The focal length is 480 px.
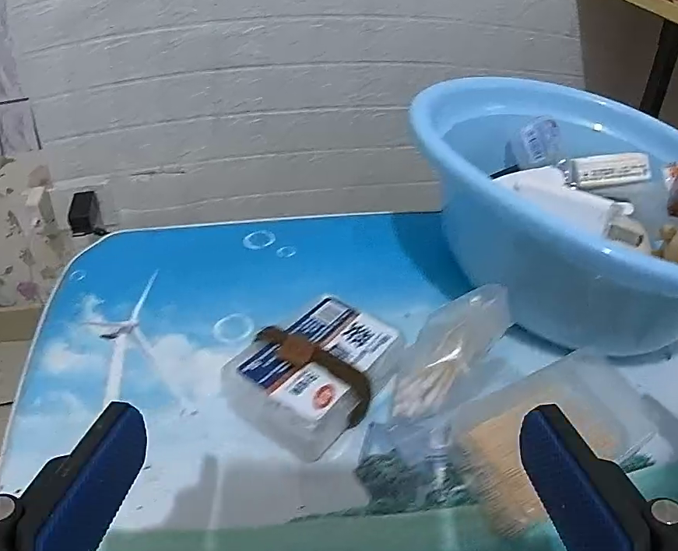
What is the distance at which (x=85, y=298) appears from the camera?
270 millimetres

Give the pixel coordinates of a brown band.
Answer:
[339,368]

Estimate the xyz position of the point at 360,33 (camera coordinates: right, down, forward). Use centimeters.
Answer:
(3.3, -36.3, 65.1)

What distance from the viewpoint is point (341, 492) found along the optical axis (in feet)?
0.620

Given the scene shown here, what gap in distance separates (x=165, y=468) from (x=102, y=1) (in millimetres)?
634

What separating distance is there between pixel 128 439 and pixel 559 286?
0.635ft

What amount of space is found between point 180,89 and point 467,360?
2.039 feet

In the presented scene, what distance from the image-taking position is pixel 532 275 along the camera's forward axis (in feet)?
0.719

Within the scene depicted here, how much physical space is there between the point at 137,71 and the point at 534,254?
633 mm

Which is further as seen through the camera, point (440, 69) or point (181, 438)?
point (440, 69)

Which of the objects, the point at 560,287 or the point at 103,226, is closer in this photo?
the point at 560,287

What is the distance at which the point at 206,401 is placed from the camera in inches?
8.71

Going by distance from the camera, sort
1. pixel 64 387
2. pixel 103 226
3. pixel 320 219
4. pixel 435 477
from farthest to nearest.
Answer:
1. pixel 103 226
2. pixel 320 219
3. pixel 64 387
4. pixel 435 477

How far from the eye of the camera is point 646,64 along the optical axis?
2.477 ft

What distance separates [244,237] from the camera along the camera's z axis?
0.324m

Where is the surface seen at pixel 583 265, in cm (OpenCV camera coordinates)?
(10.1, -0.4, 17.9)

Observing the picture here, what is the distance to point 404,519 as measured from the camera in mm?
179

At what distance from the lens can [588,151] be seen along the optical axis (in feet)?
1.142
